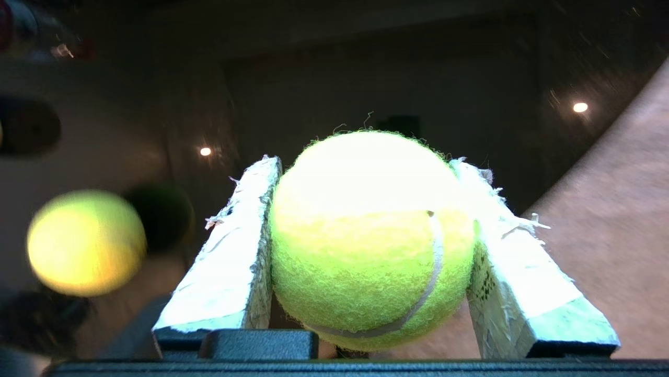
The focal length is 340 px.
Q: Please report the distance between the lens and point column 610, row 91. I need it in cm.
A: approx. 18.9 cm
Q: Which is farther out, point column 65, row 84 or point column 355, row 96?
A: point column 65, row 84
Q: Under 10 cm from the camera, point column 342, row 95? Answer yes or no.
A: no
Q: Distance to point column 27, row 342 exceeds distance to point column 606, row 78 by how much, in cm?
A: approx. 11.2 cm
